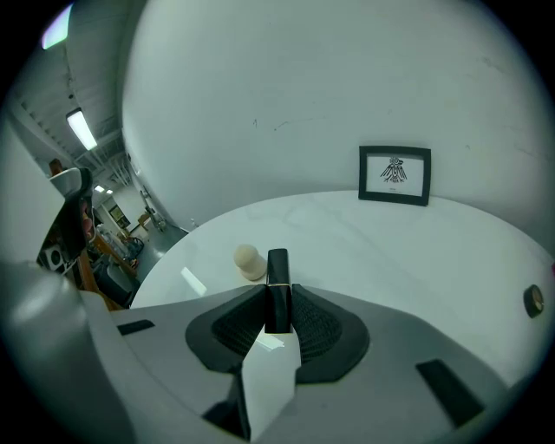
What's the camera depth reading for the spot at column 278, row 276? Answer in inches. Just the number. 4.3
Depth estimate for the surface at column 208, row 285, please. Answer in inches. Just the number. 7.9
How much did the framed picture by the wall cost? I can't tell its price from the photo.
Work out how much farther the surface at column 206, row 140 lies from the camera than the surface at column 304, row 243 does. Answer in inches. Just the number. 8.9
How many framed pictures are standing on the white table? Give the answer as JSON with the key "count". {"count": 1}
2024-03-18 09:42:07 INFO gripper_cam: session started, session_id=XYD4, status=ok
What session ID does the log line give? The session ID is XYD4.
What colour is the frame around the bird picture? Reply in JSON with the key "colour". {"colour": "black"}
